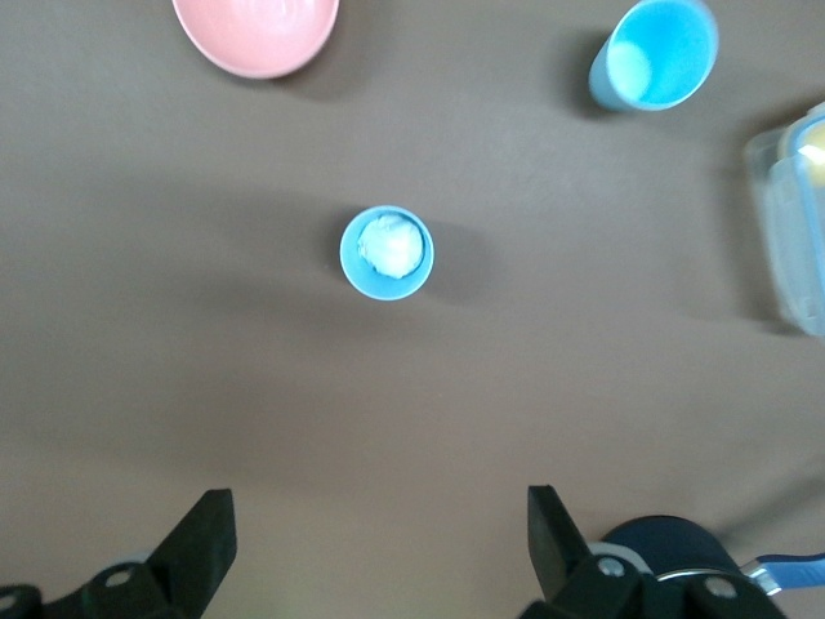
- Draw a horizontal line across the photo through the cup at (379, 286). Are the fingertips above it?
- No.
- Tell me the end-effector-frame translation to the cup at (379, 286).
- 2.0 cm left, 4.7 cm up and 30.6 cm forward to get there.
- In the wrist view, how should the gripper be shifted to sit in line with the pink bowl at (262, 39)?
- Shift it 12.1 cm left and 26.5 cm up.
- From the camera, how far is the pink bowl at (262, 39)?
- Roughly 43.4 cm from the viewpoint.
